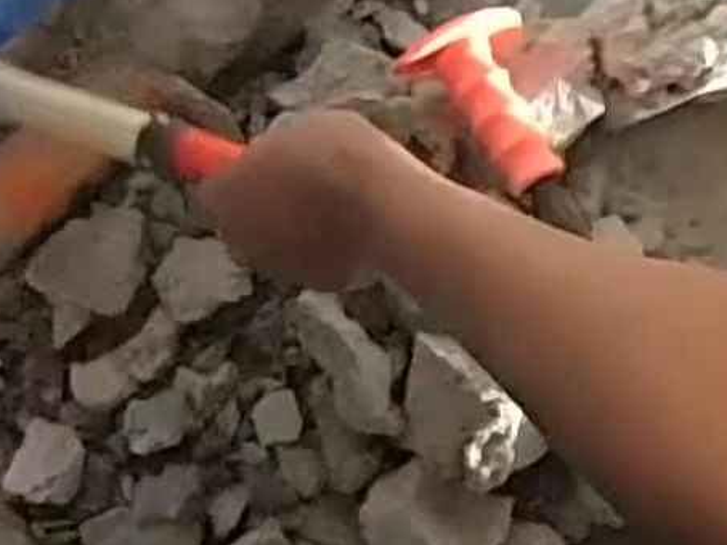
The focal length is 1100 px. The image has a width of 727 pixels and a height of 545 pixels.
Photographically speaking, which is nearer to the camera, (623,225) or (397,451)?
(397,451)

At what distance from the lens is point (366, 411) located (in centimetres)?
57.6

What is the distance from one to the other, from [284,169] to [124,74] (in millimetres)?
231

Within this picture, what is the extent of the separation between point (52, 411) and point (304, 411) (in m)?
0.145

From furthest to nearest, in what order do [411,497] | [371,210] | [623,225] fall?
[623,225]
[411,497]
[371,210]

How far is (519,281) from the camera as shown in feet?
1.132

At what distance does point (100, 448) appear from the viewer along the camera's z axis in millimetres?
597

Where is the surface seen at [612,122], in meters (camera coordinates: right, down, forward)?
(0.146, -0.088, 0.658)

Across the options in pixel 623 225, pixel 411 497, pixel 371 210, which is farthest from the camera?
pixel 623 225

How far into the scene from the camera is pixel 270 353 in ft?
2.028

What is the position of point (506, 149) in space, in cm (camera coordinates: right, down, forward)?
(7.5, -6.4, 58.4)

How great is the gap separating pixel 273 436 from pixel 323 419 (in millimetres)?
29

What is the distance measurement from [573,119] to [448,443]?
201 mm

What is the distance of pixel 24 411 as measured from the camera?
2.008 ft

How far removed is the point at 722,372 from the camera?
0.902 feet

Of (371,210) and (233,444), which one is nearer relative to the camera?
(371,210)

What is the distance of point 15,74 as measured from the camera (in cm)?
54.1

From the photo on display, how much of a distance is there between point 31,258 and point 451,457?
0.840ft

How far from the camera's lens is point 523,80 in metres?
0.630

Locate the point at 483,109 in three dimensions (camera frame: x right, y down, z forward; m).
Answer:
(0.064, -0.087, 0.594)

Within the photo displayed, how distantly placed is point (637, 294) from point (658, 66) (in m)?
0.327

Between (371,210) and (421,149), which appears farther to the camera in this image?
(421,149)

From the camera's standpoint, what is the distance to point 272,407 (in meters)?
0.597
